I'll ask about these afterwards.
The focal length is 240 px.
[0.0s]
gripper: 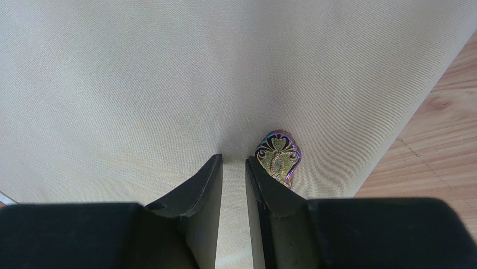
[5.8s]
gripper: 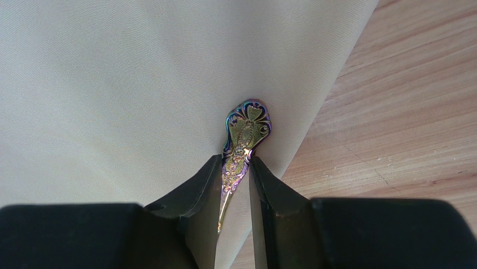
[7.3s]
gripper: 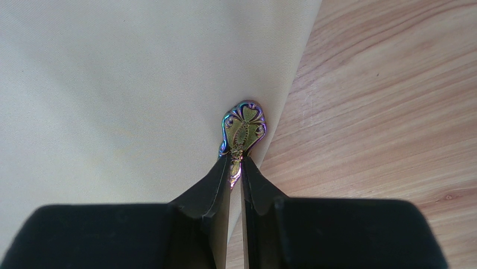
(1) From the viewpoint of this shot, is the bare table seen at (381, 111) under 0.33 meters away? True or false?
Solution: true
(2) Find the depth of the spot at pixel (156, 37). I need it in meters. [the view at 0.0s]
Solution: 0.125
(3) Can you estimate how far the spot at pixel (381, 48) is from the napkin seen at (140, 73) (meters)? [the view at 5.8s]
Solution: 0.126
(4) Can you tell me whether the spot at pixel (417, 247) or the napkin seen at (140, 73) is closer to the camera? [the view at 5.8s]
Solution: spot at pixel (417, 247)
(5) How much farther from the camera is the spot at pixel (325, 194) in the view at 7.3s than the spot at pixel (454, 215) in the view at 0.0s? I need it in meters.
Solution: 0.135
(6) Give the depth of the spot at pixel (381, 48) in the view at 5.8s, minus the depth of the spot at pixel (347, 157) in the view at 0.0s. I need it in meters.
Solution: -0.021
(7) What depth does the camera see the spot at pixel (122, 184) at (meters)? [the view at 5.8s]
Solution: 0.177
